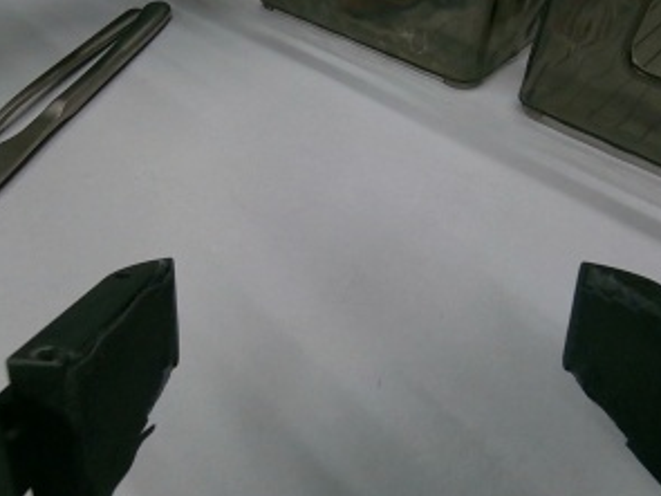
How much distance separates the camera from point (626, 30), in centimeters? Return JSON.
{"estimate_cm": 16.0}
Find out if point (339, 7) is farther than 10 centimeters from the camera
Return JSON.
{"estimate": true}
Report the point-to-point distance between point (140, 290) and point (339, 7). Report lengths in centimeters. Return JSON.
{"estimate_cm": 20.9}
From the camera's point of view, how much farther is point (231, 360) than point (140, 290), in centimeters? Return JSON.
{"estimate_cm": 6.4}
